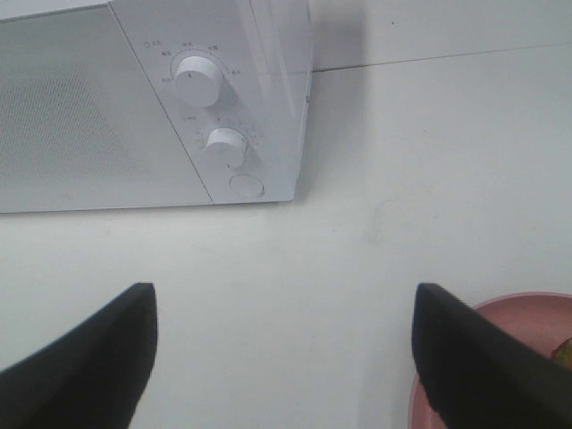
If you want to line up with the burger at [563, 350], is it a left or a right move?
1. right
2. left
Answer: 1
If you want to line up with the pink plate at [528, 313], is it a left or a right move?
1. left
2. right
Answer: 2
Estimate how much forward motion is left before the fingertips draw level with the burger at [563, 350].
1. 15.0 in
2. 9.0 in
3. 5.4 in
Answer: 3
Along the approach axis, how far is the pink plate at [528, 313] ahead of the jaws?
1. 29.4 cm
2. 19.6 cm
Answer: 2
